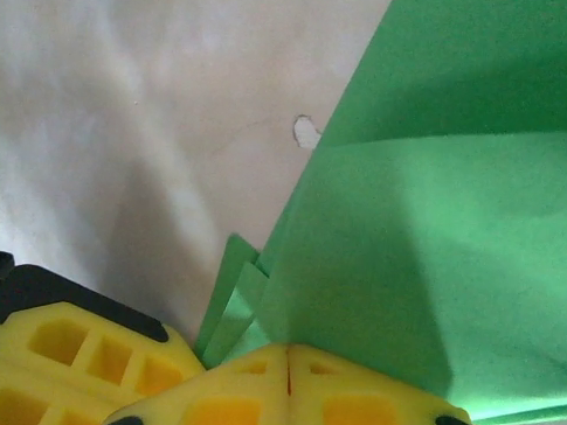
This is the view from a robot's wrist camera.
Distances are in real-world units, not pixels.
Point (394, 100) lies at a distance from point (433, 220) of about 2 cm.
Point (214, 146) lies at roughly 10 cm from the camera.
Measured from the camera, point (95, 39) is 12 cm away.
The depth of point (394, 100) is 7 cm.
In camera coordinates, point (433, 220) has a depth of 7 cm.
